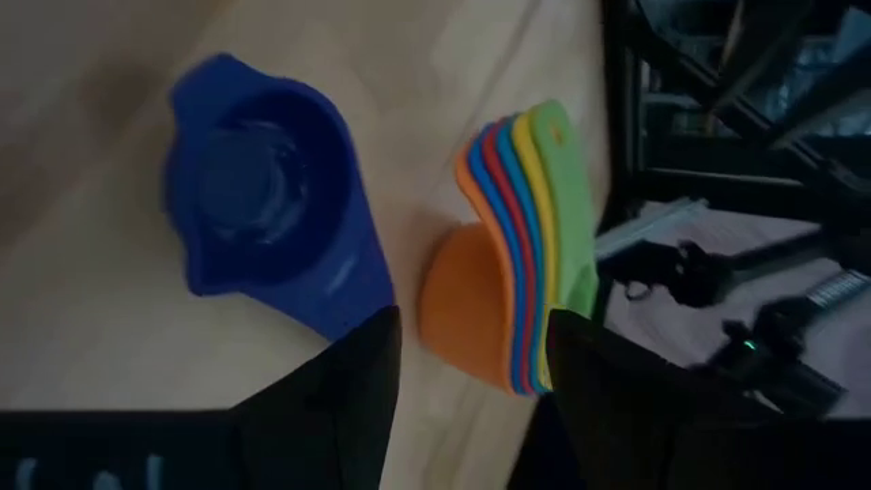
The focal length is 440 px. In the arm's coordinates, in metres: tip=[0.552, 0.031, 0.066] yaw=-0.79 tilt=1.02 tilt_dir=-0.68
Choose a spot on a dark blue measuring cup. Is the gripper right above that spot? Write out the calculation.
Dark blue measuring cup: pixel (266, 204)
Where the gripper would land: (331, 289)
Gap right in the image ≈ -0.011 m
Gap up in the image ≈ 0.027 m
Image right, in the arm's axes = (cos(yaw), sin(yaw)) = (cos(-0.79), sin(-0.79)) = (0.704, -0.710)
Image up, in the arm's axes = (-sin(yaw), cos(yaw)) = (0.710, 0.704)
Move = gap right × image right + gap up × image up = -0.011 × (0.704, -0.710) + 0.027 × (0.710, 0.704) = (0.011, 0.027) m
Goal = tip + move = (0.552, 0.031) + (0.011, 0.027) = (0.563, 0.058) m
Length of the move = √(0.011² + 0.027²) = 0.029 m
Lined up (within 0.02 m)? 0.029 ≥ 0.02, so no
